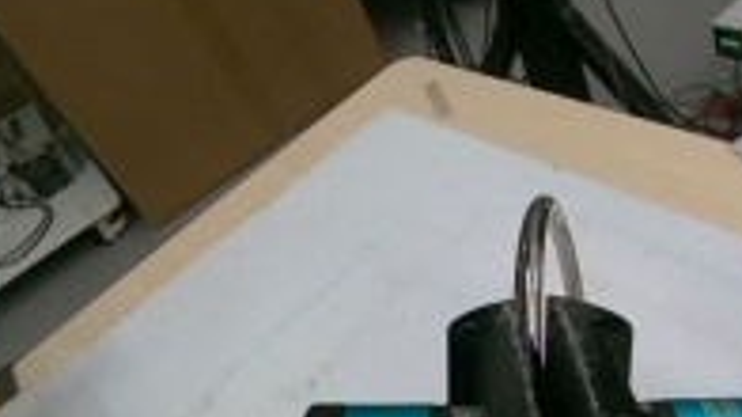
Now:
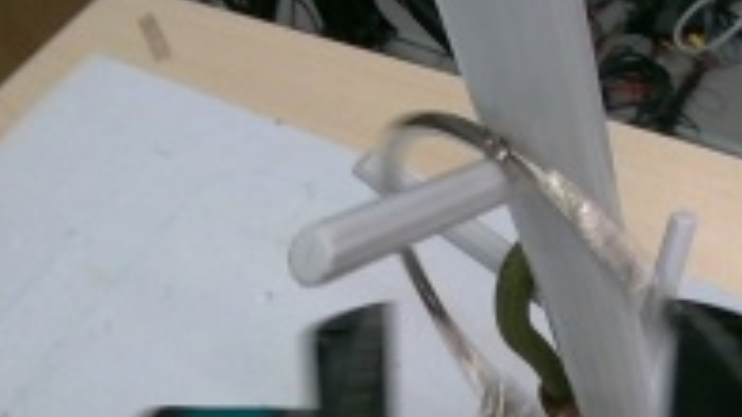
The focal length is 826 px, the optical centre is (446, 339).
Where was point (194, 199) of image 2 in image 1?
[480, 225]
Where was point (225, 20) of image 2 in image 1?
[498, 87]
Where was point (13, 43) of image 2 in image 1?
[262, 116]
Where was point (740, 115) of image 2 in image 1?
out of view
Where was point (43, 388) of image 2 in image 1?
[346, 364]
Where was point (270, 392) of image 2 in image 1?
hidden
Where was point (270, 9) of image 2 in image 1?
hidden
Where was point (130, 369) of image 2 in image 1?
[422, 355]
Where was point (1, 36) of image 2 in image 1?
[254, 109]
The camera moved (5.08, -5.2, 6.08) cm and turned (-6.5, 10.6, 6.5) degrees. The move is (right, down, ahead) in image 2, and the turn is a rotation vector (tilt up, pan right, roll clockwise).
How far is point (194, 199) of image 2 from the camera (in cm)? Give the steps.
In image 1: (480, 225)
Lens distortion: small
With the camera's turn undone = (480, 225) rotated by (6.5, -10.6, -6.5) degrees = (306, 131)
Parallax in x = 306 − 194 = 112 px
Pixels from centre = 306 − 446 = -140 px
Depth = (focal length × move right − pixels from centre × move ahead) / parallax = (826 × 5.08 − (-140) × 6.08) / 112 = (4196.08 − (-851.2)) / 112 = 5047.28 / 112 = 45.1 cm
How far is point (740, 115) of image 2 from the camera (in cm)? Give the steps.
In image 1: out of view, so can't triangulate
Estimated depth ≈ 122.3 cm
